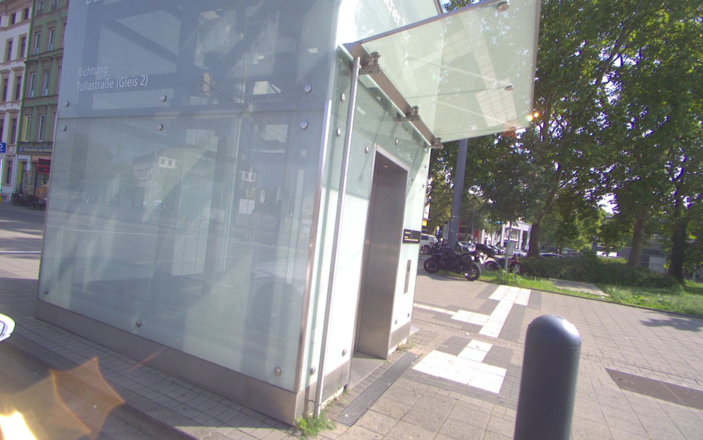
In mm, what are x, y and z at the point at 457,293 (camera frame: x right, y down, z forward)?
(2728, 1610, 9490)

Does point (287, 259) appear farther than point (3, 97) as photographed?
No

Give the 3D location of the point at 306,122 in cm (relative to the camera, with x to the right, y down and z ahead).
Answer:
(-33, -72, 251)

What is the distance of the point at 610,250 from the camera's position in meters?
31.2

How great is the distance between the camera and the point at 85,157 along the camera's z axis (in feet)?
11.9

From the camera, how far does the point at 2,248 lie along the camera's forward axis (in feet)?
28.9

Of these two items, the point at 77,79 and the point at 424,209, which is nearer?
the point at 77,79

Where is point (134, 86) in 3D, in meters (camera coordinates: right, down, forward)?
(-2.02, -1.27, 3.34)

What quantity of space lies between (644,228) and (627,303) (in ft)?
58.9

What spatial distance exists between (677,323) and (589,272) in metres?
13.9

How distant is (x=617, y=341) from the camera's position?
647 centimetres

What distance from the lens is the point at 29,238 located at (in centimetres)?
1153

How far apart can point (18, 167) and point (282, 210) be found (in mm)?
38649

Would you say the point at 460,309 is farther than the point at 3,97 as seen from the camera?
No

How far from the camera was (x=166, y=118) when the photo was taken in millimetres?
3105

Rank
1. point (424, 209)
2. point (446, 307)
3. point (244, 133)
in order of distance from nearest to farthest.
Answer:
point (244, 133) → point (424, 209) → point (446, 307)

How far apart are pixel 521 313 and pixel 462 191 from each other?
8.18 m

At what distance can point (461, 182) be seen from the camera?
49.8ft

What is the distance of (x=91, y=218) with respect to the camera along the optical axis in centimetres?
351

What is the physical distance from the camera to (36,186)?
28910mm

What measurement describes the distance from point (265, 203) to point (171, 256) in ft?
3.38

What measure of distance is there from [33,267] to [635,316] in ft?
43.9

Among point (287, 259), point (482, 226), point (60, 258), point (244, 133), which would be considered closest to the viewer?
point (287, 259)
